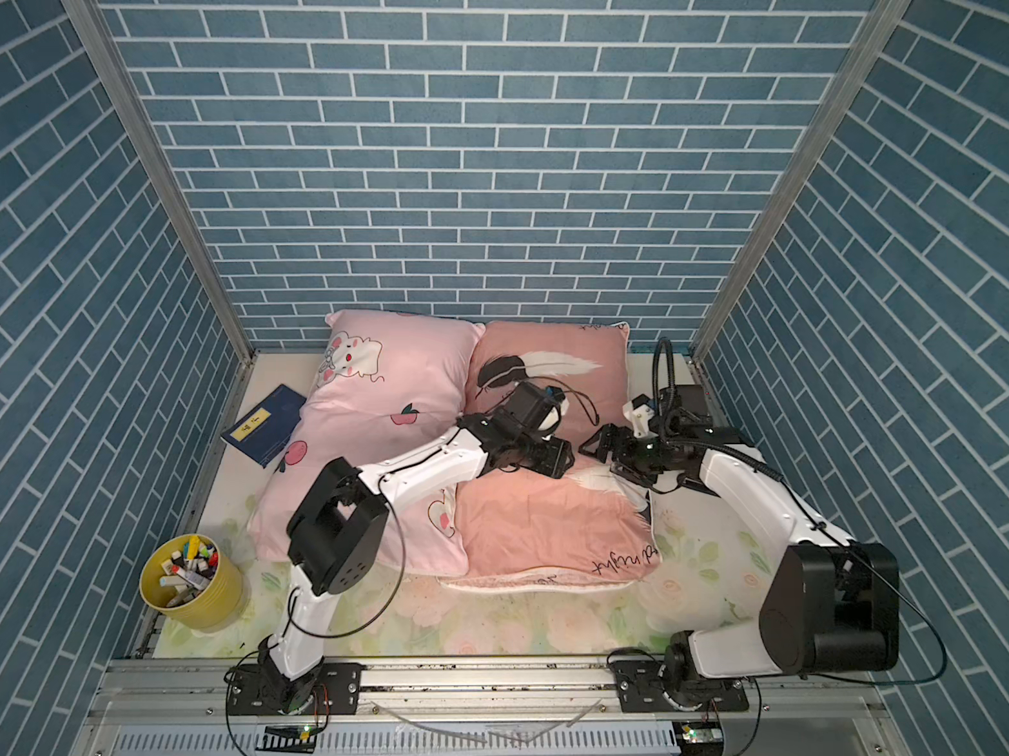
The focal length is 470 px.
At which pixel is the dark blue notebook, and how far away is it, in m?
(264, 433), 1.061 m
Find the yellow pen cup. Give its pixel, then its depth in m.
(189, 578), 0.732 m
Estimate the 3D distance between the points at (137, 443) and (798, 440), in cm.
123.0
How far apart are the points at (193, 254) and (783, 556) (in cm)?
113.3
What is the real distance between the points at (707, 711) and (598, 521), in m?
0.319
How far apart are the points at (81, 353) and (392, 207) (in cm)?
59.8
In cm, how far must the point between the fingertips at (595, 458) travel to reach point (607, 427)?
9.9
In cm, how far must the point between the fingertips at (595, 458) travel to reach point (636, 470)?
10.4
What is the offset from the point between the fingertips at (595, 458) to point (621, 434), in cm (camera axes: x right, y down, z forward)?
1.4, -5.3, -9.7
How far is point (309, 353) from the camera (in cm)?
124.6
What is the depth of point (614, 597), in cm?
85.1
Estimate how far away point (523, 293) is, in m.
1.141
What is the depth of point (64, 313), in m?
0.686
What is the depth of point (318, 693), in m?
0.741
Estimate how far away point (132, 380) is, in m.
0.835
